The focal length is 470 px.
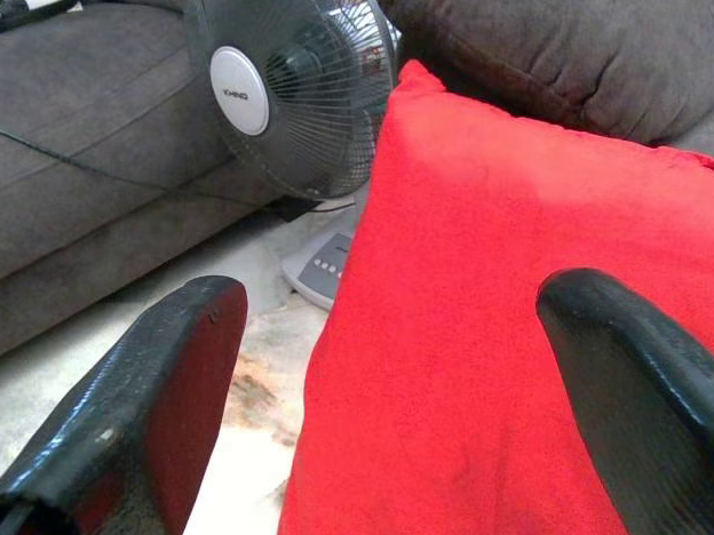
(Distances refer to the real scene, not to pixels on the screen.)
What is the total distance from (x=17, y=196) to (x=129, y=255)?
0.605ft

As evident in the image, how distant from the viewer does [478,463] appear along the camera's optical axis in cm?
23.3

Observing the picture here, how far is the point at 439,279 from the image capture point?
25.9 centimetres

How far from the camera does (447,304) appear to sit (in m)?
0.254

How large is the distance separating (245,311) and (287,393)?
0.591m

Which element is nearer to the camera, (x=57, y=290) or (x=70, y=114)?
(x=70, y=114)

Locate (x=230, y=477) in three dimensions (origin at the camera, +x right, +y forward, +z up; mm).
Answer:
(-160, 586, -266)

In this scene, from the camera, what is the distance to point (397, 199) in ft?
0.935

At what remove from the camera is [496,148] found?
0.256 metres

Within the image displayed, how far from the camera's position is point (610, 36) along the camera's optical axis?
0.856 feet

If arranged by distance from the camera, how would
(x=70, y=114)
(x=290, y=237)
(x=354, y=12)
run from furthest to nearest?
(x=290, y=237), (x=70, y=114), (x=354, y=12)

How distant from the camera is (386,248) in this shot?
0.288m

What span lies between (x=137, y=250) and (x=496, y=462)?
2.218ft

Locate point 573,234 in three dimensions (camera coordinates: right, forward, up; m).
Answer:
(0.102, 0.215, 0.015)

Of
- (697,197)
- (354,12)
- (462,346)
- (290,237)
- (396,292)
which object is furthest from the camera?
(290,237)

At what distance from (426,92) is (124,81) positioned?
47.7cm

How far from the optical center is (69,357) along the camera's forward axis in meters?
0.771

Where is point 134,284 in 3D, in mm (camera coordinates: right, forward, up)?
(-419, 876, -32)

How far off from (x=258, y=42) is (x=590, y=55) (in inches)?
13.53

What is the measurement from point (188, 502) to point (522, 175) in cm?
21.8

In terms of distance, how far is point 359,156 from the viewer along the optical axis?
1.777 feet

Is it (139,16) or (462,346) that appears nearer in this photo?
(462,346)

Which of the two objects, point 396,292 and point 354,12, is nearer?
point 396,292
